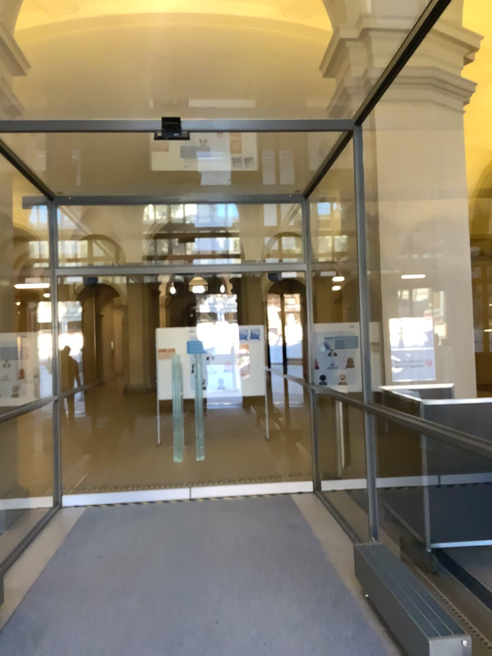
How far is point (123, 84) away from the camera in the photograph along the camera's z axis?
3.45m

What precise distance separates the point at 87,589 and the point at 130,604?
0.40 metres

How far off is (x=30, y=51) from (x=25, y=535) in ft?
12.0

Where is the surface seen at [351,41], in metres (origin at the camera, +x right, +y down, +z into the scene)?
(0.59, -1.56, 3.06)

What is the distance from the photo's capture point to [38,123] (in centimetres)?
391

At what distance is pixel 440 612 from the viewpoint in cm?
261

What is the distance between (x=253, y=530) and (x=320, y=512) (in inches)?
28.1

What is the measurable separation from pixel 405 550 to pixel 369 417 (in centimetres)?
109

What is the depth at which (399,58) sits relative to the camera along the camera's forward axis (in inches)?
127

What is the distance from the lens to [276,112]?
3980 mm

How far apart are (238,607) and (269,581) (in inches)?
14.8

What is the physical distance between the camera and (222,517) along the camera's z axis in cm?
488

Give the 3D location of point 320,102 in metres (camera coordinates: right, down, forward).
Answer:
(0.53, -1.53, 3.84)

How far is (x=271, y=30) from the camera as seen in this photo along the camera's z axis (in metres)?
2.89

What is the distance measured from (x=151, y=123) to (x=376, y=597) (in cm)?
341

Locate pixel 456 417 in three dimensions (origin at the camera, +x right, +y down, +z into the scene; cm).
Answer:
(158, 72, 411)

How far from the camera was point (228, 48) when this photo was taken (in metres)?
3.05

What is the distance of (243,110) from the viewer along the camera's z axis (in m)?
3.89
